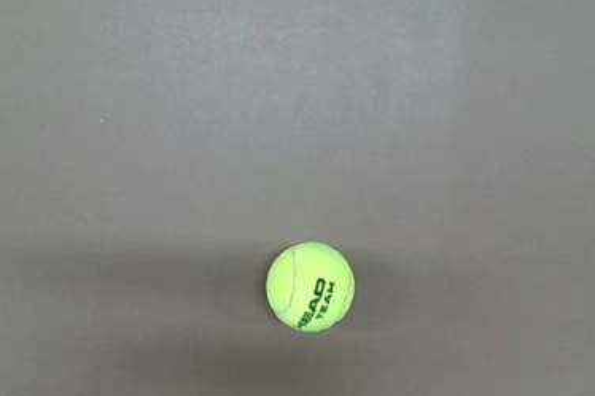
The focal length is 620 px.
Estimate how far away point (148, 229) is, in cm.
50.8
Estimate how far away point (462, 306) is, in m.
0.522
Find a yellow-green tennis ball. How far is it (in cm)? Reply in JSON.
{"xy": [309, 282], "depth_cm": 47.0}
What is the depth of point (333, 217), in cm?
50.8
